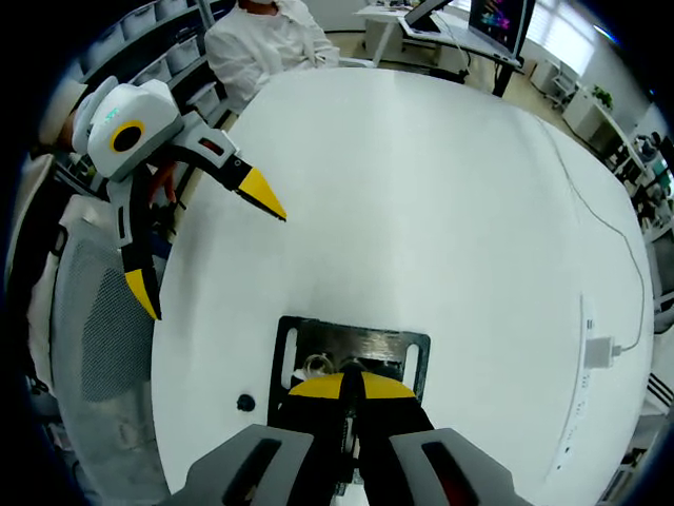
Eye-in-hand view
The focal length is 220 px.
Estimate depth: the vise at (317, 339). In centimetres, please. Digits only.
14.9
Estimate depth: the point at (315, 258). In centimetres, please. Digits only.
21.3
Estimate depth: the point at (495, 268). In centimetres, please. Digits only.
20.2
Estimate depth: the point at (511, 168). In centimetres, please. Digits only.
24.3
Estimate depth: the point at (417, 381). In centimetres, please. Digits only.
17.1
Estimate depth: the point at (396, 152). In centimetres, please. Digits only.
24.9
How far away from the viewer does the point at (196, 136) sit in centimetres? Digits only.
12.3
